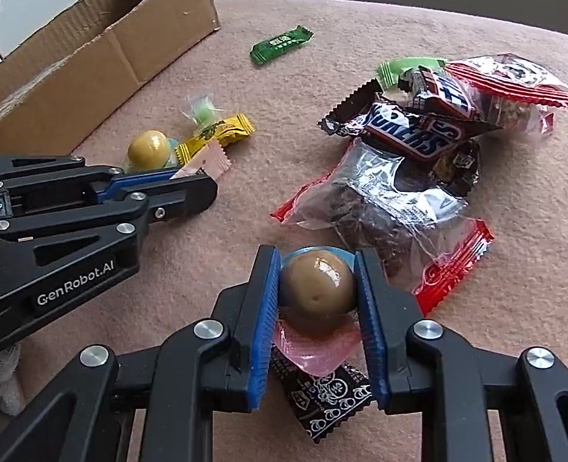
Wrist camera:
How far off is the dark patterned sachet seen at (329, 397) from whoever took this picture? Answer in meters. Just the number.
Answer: 0.119
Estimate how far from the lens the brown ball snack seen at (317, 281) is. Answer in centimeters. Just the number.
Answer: 11.0
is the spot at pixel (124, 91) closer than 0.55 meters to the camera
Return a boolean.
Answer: True
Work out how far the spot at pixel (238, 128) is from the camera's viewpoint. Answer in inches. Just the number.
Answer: 8.1
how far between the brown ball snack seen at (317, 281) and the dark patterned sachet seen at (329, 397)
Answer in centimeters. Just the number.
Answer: 4.3
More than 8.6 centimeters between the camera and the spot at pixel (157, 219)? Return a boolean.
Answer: True
